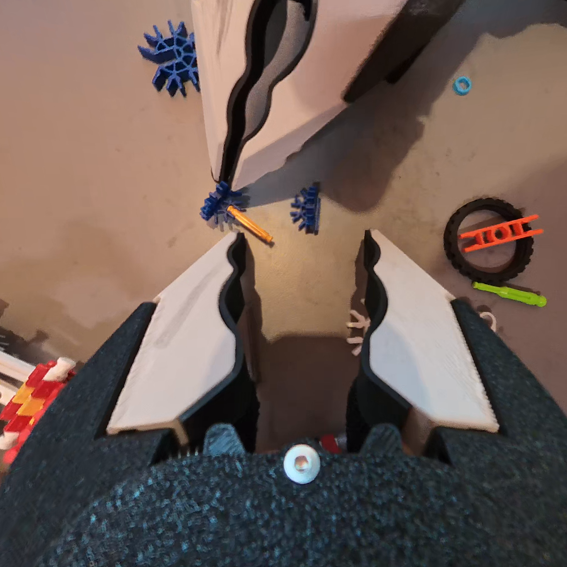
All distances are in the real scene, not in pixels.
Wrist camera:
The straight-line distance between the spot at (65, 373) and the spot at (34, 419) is 1.6 cm.
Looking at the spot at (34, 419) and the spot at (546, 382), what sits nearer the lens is the spot at (34, 419).
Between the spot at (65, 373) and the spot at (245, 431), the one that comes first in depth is the spot at (65, 373).
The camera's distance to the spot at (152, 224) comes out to 16.0 cm.
